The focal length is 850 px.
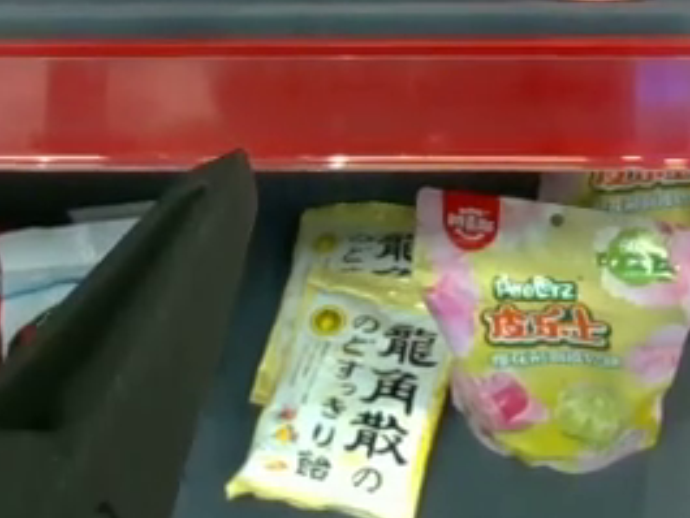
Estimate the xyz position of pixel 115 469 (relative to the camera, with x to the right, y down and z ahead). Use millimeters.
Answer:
(-21, 20, 87)

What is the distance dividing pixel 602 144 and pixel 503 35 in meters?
0.044

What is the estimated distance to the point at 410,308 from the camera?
664 mm

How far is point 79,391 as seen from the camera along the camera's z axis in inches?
3.42

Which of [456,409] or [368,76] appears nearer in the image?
[368,76]

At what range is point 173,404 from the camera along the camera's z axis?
0.100 meters

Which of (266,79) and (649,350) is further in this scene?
(649,350)

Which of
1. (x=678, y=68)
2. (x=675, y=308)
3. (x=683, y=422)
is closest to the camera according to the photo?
(x=678, y=68)

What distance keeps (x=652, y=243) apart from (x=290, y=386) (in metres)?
0.291

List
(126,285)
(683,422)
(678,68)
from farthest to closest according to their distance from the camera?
1. (683,422)
2. (678,68)
3. (126,285)

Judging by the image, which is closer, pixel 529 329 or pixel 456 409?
pixel 529 329

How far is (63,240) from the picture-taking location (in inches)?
28.27

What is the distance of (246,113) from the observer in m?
0.264

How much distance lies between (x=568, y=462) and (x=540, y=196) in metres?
0.192

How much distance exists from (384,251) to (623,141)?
47.0cm

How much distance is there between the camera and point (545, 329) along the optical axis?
510 millimetres

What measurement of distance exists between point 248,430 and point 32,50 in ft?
1.391

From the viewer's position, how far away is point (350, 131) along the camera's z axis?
0.260 metres

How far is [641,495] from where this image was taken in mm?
564

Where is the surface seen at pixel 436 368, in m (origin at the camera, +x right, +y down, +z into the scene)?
(0.067, 0.080, 0.630)

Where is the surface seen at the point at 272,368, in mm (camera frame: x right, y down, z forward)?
(-52, 81, 666)

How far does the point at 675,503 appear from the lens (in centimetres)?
55.5

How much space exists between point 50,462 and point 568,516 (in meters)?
0.542
